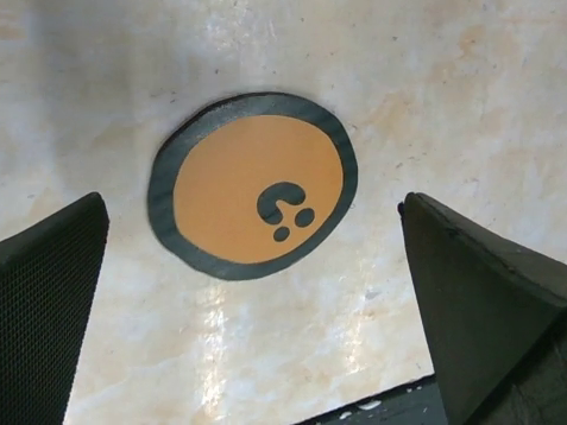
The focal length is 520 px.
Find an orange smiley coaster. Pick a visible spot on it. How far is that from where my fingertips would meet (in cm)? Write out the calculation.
Where the fingertips would meet: pixel (254, 207), depth ≈ 14.9 cm
Orange smiley coaster: pixel (254, 170), depth ≈ 20.2 cm
Ahead = object depth − fingertip depth = 20.2 − 14.9 = 5.3 cm
Right of the fingertips ≈ 0.0 cm
Down from the fingertips ≈ -0.8 cm
Total distance = √(ahead² + right² + down²) = √(5.3² + 0.0² + (-0.8)²) = 5.4 cm
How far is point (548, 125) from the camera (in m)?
0.271
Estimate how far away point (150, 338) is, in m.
0.214
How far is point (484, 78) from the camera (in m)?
0.237
